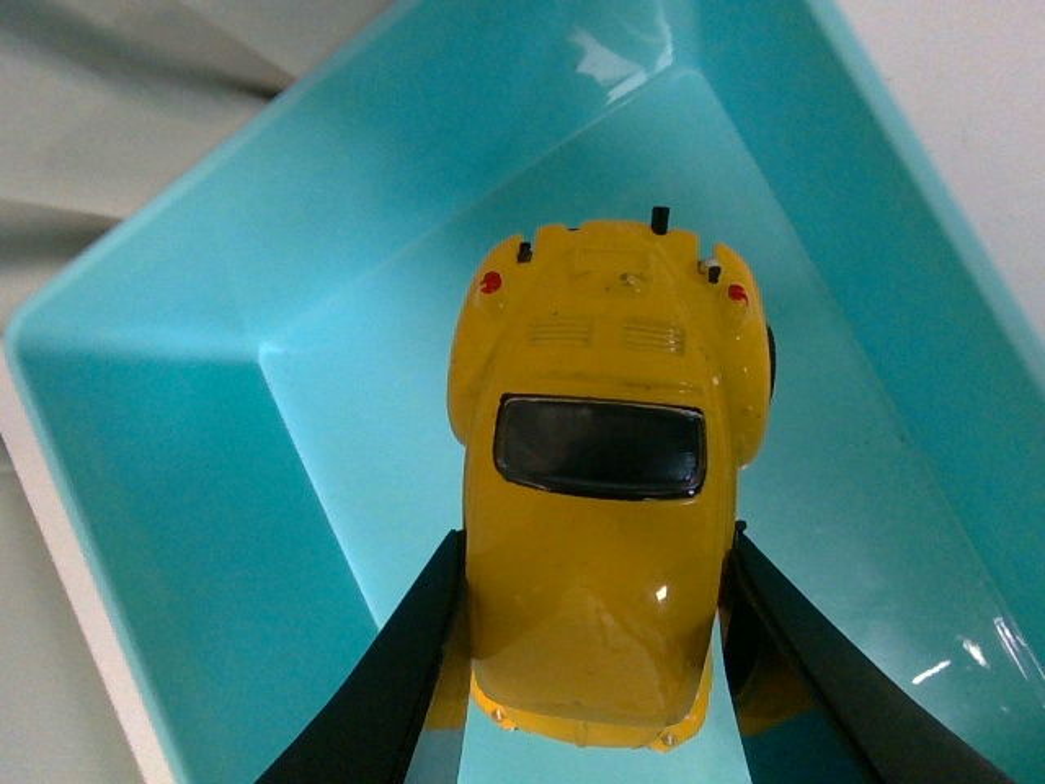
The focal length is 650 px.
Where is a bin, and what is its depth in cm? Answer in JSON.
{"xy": [149, 474], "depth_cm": 21.5}
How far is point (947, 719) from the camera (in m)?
0.213
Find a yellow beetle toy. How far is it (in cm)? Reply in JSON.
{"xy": [604, 490], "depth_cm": 8.1}
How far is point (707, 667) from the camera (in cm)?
8.7
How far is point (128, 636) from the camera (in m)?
0.187
